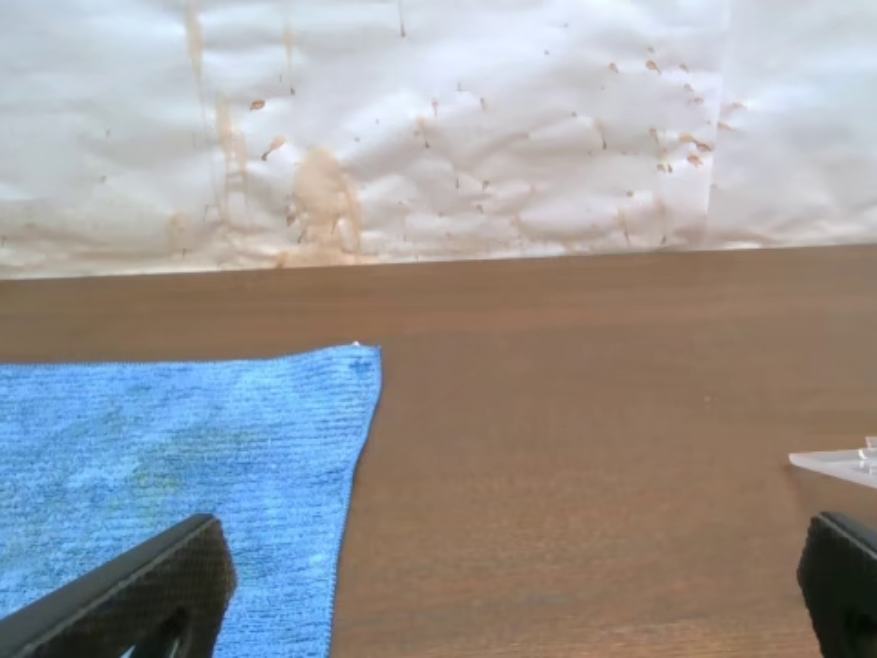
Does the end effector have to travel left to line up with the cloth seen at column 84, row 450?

Yes.

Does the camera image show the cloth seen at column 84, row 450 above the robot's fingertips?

Yes.

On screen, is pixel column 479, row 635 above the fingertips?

No.

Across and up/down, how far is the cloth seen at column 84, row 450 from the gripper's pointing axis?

Move 27.4 cm to the left and 15.6 cm down.

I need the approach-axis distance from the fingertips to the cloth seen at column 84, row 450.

The cloth seen at column 84, row 450: 20.6 cm.

